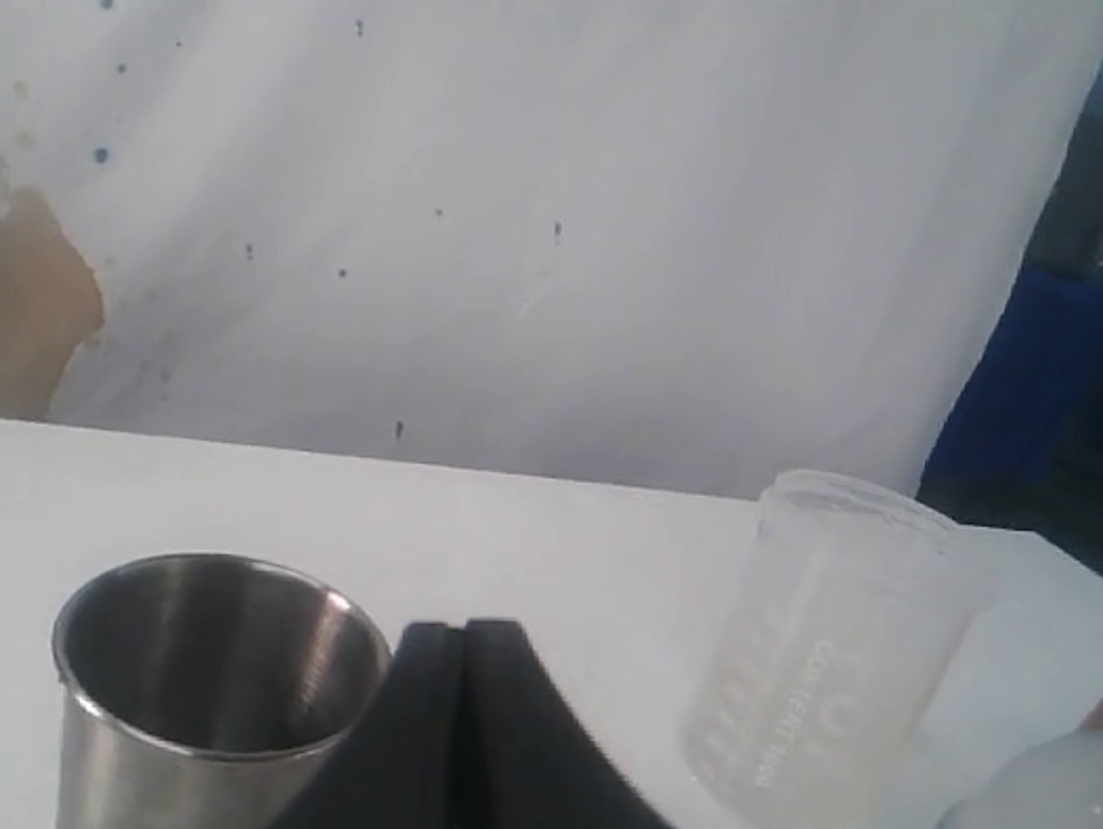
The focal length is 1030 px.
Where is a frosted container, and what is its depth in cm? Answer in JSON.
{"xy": [864, 584], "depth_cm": 41.4}
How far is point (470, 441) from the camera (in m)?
0.85
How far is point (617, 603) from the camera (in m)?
0.63
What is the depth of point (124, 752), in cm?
23.4
